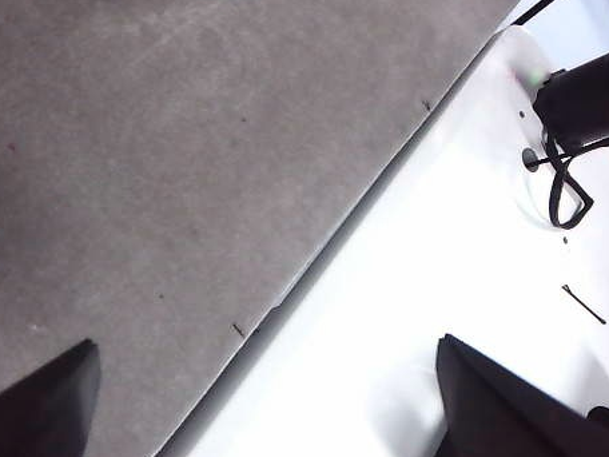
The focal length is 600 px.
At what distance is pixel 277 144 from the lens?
352 millimetres

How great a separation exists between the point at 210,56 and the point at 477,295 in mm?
241

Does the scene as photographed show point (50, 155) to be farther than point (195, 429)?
No

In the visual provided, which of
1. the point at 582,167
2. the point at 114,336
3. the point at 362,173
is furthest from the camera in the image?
the point at 582,167

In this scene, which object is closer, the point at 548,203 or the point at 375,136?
the point at 375,136

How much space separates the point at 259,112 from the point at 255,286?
0.331 feet

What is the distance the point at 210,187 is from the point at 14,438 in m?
0.24

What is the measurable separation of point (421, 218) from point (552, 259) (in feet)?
0.46

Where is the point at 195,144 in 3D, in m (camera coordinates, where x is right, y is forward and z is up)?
(-0.058, 0.320, 0.045)

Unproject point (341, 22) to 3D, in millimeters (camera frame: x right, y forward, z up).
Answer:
(24, 399, 137)

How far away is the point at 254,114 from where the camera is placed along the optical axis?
0.35 meters

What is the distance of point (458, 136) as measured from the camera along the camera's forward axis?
448 millimetres

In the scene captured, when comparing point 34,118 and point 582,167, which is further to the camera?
point 582,167

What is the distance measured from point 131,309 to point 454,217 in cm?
24.0

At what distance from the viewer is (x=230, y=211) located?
0.33 m

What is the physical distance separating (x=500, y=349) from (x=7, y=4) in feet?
1.21

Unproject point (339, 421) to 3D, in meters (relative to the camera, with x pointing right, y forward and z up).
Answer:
(0.019, 0.343, -0.107)

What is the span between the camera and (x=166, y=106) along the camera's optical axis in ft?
1.03

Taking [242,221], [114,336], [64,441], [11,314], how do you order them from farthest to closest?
1. [242,221]
2. [114,336]
3. [11,314]
4. [64,441]

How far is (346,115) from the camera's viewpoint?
38.8 centimetres

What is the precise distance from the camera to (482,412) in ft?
0.33

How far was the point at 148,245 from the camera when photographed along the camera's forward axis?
0.30 metres

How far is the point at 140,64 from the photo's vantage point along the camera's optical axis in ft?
1.01
